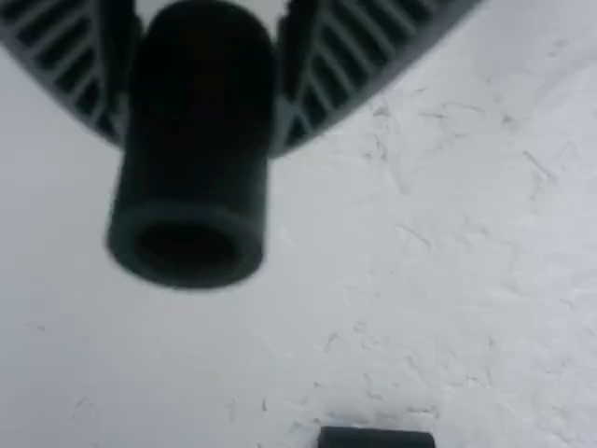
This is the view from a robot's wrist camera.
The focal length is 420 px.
| range to the point at column 134, row 427 | 258 mm |
| measured distance the point at column 142, row 404 to the point at column 201, row 376 | 41 mm |
| range to the point at column 284, row 385 | 253 mm |
| the point at column 142, row 404 camera depth | 259 mm |
| distance between the point at column 284, row 385 and the point at column 131, row 316 | 104 mm |
| viewer distance to the point at column 201, row 376 | 258 mm |
| the point at column 41, row 234 camera distance | 276 mm |
